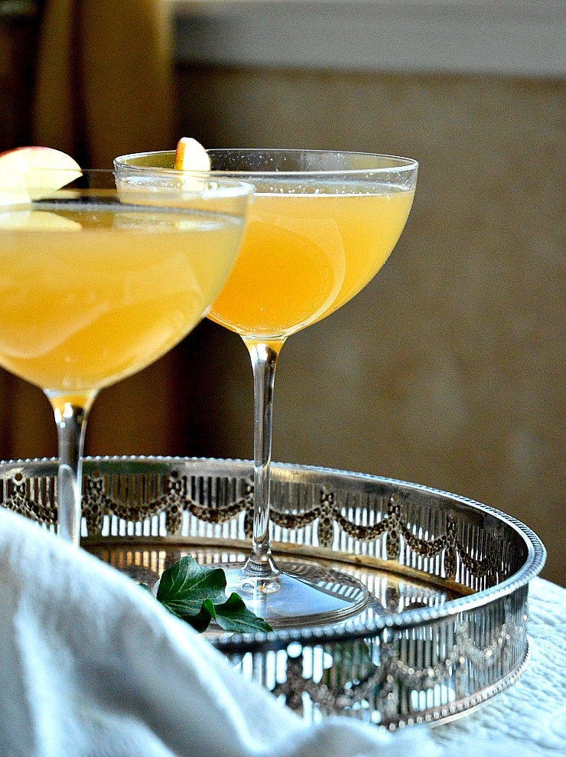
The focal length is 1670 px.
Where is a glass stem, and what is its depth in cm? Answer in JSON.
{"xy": [262, 455], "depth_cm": 61.8}
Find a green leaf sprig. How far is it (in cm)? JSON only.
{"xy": [204, 598], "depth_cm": 54.2}
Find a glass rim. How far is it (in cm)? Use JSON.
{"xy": [277, 173], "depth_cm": 56.2}
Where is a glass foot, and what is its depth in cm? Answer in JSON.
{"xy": [298, 595], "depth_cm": 60.6}
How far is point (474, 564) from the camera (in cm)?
60.9
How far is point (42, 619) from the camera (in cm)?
44.0
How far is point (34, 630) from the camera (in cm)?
43.7
